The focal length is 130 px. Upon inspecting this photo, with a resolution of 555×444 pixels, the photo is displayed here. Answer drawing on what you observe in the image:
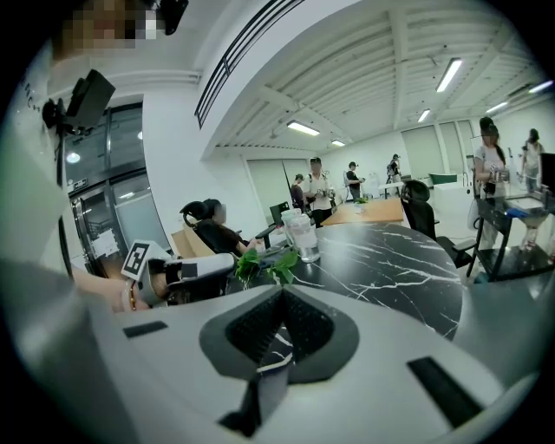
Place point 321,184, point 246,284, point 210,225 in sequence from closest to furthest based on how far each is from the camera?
1. point 246,284
2. point 210,225
3. point 321,184

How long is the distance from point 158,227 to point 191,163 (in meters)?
1.517

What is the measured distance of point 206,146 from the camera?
86.08 inches

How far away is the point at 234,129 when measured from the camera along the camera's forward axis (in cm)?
234.3

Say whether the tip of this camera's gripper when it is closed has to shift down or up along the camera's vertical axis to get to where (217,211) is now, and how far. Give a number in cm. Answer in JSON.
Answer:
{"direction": "up", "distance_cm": 12.6}

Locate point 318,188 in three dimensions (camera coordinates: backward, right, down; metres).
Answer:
(-1.924, 0.580, -0.484)

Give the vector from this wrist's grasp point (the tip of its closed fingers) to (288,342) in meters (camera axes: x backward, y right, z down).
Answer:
(-0.103, 0.023, 0.196)

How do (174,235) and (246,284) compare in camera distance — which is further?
(174,235)

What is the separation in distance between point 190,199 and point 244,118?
1936mm

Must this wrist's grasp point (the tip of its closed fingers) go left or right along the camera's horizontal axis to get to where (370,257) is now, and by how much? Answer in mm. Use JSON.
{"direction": "right", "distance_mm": 301}

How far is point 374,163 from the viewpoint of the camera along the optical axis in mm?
4202

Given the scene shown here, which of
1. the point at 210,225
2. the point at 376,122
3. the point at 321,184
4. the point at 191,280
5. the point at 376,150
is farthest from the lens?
the point at 376,150

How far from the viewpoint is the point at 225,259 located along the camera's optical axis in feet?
0.588

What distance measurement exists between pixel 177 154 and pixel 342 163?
554.3 centimetres

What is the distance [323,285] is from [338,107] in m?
3.557

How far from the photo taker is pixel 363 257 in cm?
39.1

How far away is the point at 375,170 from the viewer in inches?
167.59

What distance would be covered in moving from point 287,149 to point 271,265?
489.4cm

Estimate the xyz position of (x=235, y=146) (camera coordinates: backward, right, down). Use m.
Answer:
(-3.151, -1.216, -1.974)

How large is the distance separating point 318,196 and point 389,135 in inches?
188.57

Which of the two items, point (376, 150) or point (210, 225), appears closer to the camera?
point (210, 225)

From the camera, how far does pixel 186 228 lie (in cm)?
212.9

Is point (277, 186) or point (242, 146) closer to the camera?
point (242, 146)

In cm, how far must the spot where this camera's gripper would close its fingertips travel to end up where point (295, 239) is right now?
37.2

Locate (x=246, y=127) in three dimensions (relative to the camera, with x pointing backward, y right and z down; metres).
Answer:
(-2.389, -0.720, -1.981)

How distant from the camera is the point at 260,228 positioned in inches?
138.28

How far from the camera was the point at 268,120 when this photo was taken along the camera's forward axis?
2376 mm
